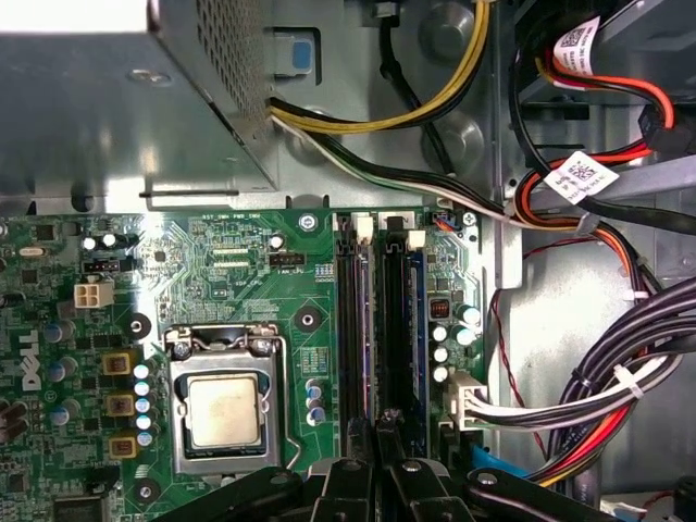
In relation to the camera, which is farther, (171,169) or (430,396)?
(430,396)

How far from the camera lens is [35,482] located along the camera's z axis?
0.619 feet

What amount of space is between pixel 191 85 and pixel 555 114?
0.19 m

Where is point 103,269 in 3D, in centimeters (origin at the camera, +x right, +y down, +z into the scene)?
(-10.3, 0.1, 18.2)

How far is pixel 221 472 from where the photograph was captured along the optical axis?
0.19 metres

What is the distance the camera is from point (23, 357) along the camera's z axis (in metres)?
0.19

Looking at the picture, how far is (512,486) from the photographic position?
94mm

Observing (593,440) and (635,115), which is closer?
(593,440)

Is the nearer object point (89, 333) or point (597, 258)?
point (89, 333)

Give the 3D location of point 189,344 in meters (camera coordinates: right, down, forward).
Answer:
(-0.068, 0.034, 0.187)

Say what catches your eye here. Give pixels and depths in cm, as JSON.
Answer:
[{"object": "CPU socket", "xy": [223, 408], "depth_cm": 18.7}, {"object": "motherboard", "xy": [219, 273], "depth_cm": 19.0}]

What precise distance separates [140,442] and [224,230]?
98 millimetres

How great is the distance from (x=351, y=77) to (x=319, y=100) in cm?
1.9

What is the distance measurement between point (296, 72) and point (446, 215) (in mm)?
95

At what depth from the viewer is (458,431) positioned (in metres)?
0.19

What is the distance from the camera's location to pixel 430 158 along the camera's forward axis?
0.20 meters

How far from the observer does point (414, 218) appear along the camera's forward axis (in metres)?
0.19

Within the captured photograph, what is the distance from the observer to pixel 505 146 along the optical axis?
20.3 cm
